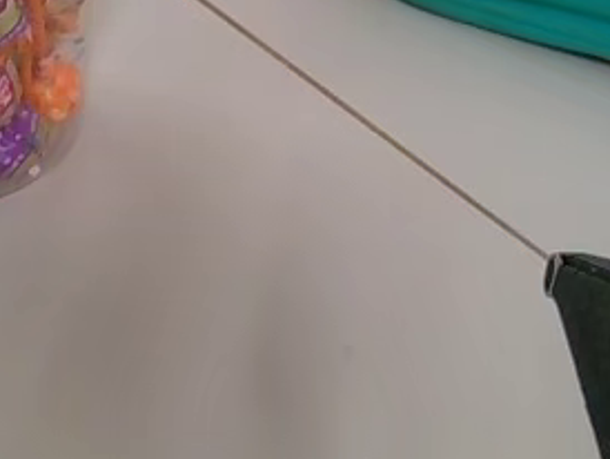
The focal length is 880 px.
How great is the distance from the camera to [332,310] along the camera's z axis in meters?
0.232

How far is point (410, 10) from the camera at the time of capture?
0.448 m

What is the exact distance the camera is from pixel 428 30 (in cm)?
43.0

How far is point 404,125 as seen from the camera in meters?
0.331

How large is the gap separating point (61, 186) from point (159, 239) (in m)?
0.035

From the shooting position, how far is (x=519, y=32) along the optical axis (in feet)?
1.468

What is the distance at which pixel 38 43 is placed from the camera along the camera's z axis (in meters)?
0.222

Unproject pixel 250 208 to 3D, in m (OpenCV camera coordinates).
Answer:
(-0.017, -0.006, 0.262)

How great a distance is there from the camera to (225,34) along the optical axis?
1.192 feet

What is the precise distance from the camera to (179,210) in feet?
0.831

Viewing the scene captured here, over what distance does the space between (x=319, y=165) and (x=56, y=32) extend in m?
0.100

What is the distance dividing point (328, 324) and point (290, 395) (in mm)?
30

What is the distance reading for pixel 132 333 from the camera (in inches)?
8.20

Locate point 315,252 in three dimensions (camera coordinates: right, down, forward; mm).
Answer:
(2, 7, 251)

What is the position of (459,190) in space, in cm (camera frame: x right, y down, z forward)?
(5.1, -1.3, 30.2)
